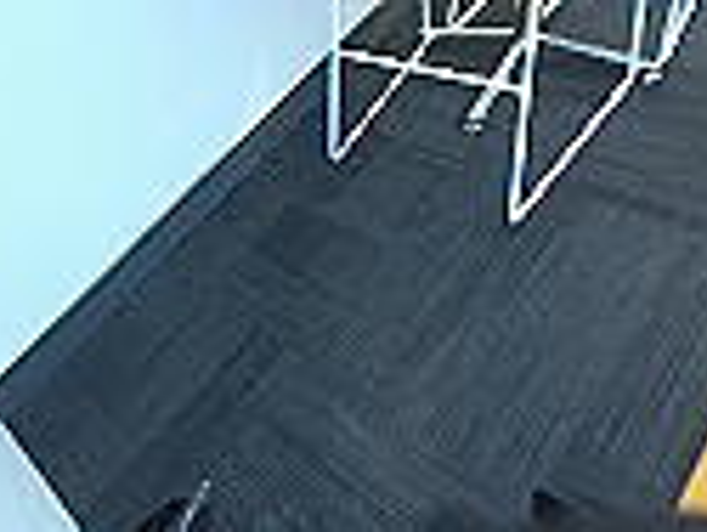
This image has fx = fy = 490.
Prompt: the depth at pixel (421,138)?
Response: Approx. 54.0 inches.

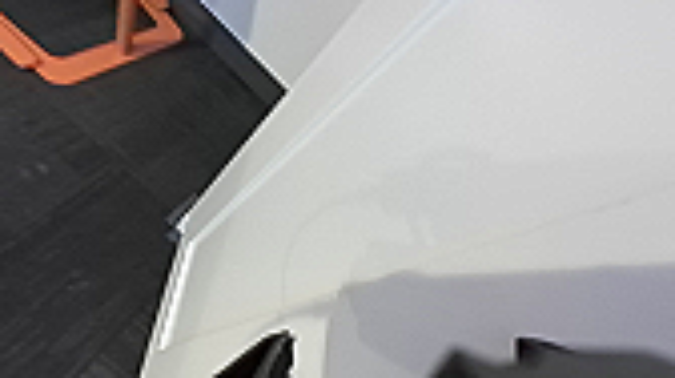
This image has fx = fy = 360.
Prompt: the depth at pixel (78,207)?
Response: Approx. 29.9 inches.

